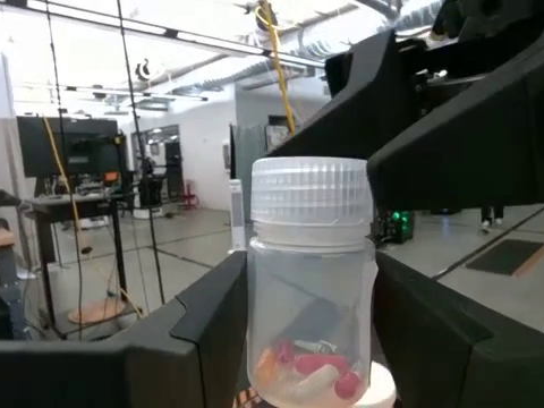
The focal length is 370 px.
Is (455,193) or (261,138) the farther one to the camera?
(261,138)

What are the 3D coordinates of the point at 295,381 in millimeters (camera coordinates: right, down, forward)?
(6, 45, 91)

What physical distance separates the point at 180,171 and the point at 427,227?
3.773 meters

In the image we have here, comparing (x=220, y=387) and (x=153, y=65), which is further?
(x=153, y=65)

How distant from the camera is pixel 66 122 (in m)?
2.155

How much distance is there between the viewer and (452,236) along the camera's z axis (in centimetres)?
446.6

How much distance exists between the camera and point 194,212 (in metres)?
6.249

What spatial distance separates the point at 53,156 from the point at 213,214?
385.8 centimetres

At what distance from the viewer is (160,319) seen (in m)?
0.067

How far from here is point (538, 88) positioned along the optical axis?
0.270ft

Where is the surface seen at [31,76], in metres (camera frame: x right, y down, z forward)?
(-2.460, -1.301, 3.710)

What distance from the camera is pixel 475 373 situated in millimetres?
55

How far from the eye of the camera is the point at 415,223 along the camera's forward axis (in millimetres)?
5146

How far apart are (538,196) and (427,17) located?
4.809m

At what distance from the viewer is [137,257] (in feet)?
12.583

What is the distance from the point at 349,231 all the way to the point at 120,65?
542.5 cm

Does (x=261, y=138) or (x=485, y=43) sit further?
(x=261, y=138)

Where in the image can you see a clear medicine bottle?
(309, 306)
